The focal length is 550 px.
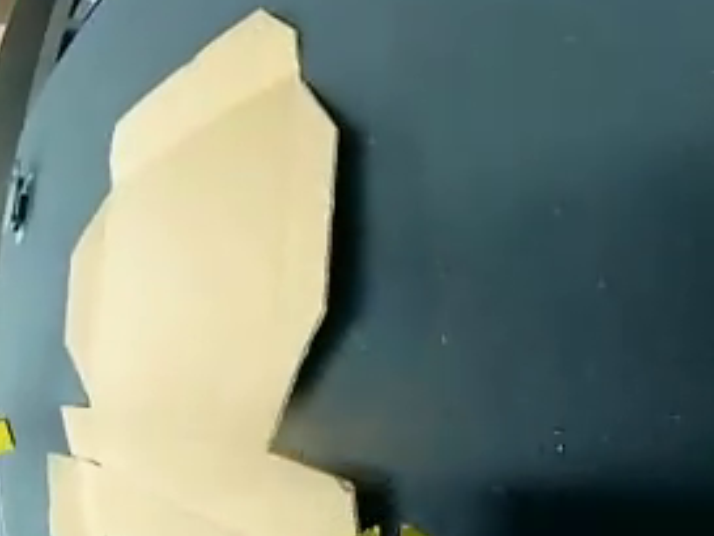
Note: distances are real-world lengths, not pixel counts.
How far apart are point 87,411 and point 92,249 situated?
105 mm

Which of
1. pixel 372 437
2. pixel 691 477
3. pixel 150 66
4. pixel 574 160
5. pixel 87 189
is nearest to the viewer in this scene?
pixel 691 477

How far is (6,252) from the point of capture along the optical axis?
0.660m

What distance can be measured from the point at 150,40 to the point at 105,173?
0.317 ft

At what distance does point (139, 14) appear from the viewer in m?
0.374

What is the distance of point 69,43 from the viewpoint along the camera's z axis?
1.987m

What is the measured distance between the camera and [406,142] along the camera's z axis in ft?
0.522

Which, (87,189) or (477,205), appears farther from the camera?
(87,189)

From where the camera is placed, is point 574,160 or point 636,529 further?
point 574,160

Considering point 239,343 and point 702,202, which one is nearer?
point 702,202

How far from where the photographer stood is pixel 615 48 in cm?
11.6

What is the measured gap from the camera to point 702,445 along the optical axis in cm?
9.0

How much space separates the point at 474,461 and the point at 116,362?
9.10 inches

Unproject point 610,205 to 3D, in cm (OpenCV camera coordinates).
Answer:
(5.6, -1.5, 11.3)

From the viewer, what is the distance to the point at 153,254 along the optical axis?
0.880ft

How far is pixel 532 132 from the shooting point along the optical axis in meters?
0.130

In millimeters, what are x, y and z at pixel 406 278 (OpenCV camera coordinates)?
(14, 3, 151)

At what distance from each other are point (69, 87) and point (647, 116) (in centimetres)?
56.7

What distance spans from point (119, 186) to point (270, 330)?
19.7 cm

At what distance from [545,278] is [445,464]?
0.175 feet

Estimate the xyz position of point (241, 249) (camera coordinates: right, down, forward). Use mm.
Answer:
(-44, -8, 209)

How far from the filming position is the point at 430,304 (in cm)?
14.4

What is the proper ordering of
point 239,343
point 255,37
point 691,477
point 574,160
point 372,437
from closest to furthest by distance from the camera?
point 691,477, point 574,160, point 372,437, point 239,343, point 255,37
